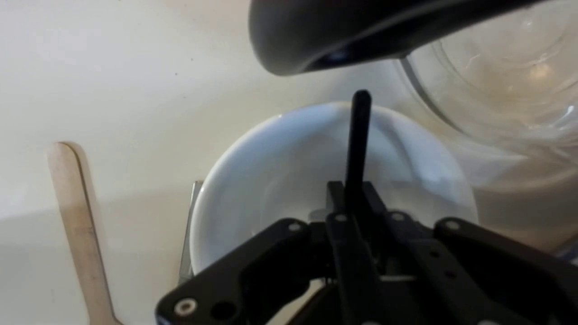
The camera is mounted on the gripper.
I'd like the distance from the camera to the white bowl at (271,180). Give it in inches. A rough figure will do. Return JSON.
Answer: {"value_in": 7}
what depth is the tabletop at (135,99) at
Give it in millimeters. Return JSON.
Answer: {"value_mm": 170}
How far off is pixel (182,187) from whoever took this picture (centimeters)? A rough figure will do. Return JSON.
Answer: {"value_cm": 18}
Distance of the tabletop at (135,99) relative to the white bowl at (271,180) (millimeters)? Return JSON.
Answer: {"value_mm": 81}
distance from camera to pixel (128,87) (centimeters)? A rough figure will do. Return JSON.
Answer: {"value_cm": 17}
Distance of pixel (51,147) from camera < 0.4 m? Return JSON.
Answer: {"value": true}
